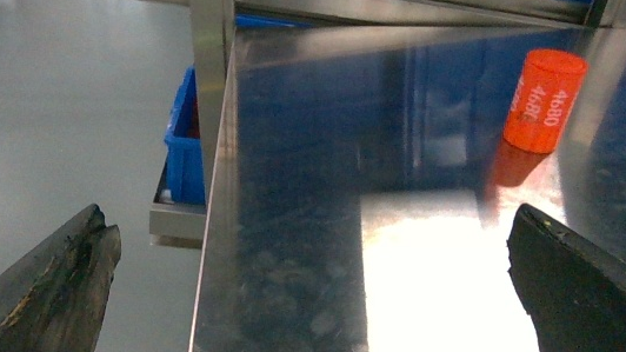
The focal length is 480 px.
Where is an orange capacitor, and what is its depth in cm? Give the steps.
Pixel: (551, 78)
Edges: (528, 149), (560, 51)
Span in pixels = √((560 - 528)² + (149 - 51)²) = 103 px
Real span ≈ 9.1 cm
Distance = focal length · real span / span in pixels = 480 · 9.1 / 103 = 42.4 cm
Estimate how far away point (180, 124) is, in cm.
103.2
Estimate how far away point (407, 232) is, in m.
0.34
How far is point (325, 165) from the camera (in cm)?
41.3
